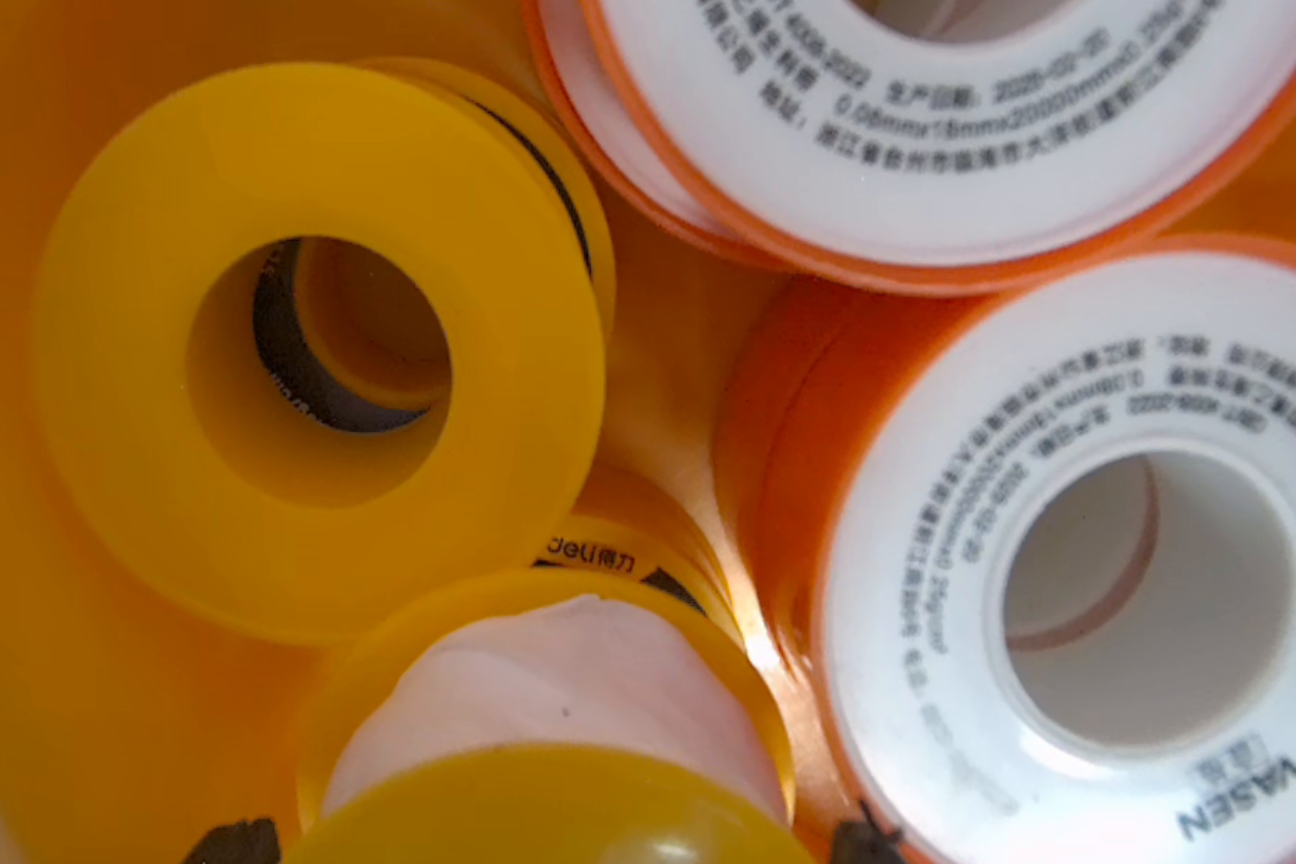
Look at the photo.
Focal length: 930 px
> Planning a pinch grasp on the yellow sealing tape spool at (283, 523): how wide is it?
5.6cm
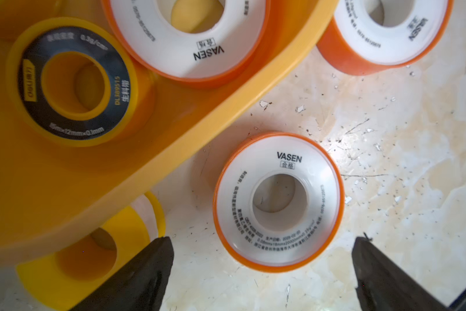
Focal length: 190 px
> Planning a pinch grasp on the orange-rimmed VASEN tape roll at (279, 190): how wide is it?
7.0cm
